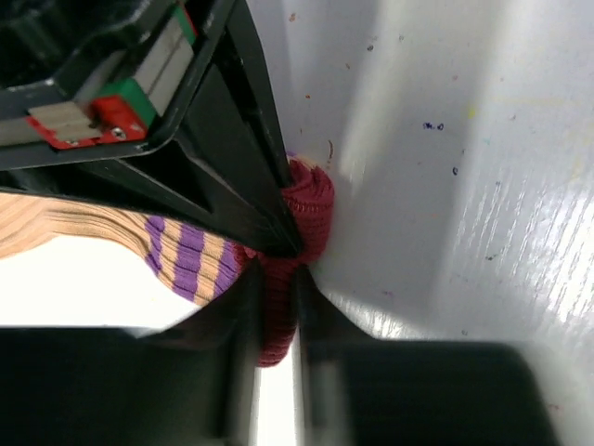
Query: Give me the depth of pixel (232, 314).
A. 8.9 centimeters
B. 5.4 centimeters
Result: A
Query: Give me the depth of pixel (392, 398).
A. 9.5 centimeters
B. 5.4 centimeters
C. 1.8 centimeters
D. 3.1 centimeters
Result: D
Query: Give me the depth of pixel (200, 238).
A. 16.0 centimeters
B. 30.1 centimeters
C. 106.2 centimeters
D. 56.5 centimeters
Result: A
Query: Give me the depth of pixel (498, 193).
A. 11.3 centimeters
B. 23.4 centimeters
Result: A
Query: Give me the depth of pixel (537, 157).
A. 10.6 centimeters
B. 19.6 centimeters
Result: A
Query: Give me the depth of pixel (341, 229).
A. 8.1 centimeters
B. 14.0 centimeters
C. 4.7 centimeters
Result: B
